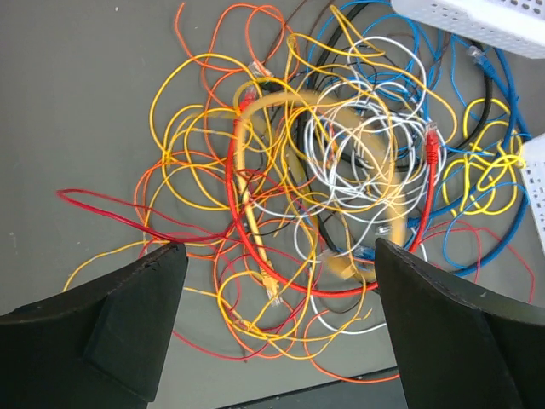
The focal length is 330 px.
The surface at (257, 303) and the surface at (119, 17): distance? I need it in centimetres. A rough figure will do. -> 29 centimetres
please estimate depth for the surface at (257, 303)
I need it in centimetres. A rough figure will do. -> 33 centimetres
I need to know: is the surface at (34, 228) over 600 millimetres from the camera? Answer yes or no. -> no
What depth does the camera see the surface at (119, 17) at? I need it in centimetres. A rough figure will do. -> 29 centimetres
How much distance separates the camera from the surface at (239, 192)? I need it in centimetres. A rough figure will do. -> 32 centimetres
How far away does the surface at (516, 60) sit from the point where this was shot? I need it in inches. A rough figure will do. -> 16 inches
